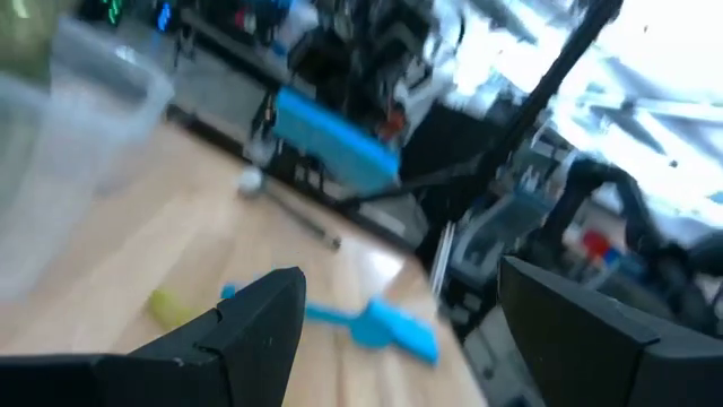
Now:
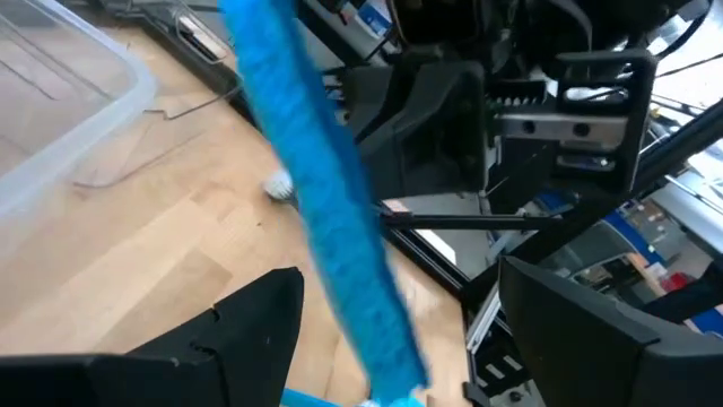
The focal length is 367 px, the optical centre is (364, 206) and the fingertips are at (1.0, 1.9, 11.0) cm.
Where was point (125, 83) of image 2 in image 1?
[139, 96]
